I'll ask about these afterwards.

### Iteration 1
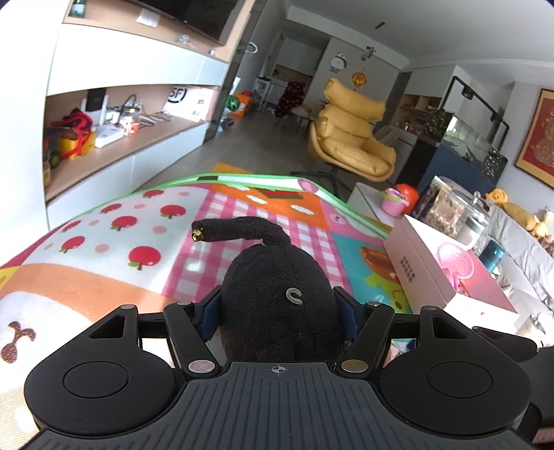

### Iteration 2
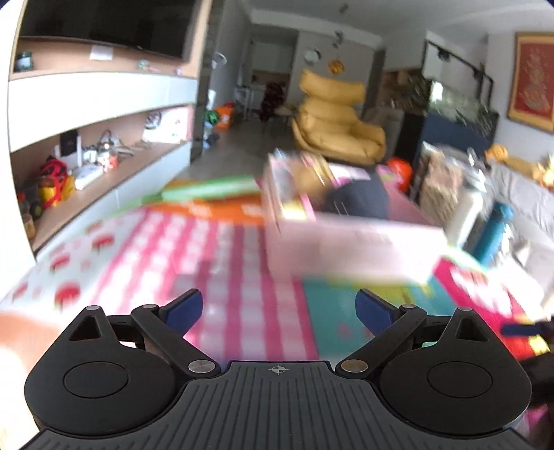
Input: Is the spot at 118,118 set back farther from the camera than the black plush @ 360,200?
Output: Yep
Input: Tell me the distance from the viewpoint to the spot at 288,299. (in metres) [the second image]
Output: 0.23
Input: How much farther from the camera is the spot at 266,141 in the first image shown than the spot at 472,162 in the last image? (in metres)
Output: 2.32
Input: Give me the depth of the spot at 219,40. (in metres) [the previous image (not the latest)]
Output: 1.51
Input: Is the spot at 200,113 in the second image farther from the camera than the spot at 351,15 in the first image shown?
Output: Nope
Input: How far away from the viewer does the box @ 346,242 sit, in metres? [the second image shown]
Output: 0.24
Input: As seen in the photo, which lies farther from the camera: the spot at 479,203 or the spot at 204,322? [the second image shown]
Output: spot at 479,203
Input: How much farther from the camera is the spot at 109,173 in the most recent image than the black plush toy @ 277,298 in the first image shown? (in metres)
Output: 0.97
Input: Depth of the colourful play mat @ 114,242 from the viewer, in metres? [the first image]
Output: 0.21
